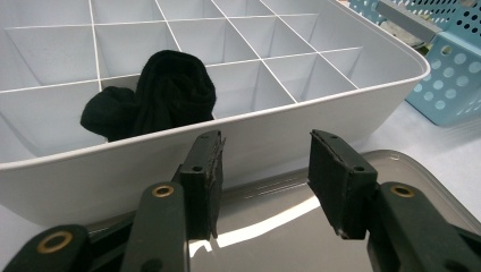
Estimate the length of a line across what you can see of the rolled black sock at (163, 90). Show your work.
Real size ≈ 6.9 cm
Edge pixels: (85, 107), (210, 80)
Size in pixels = √((210 - 85)² + (107 - 80)²) = 128 px
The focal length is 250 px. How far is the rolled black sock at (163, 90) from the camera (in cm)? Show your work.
Depth = focal length × real size / size in pixels = 250 × 6.9 / 128 = 13.5 cm
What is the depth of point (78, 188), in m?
0.118
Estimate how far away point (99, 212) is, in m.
0.145
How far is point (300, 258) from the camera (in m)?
0.157
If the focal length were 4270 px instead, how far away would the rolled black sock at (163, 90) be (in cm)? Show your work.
Depth = focal length × real size / size in pixels = 4270 × 6.9 / 128 = 230.2 cm
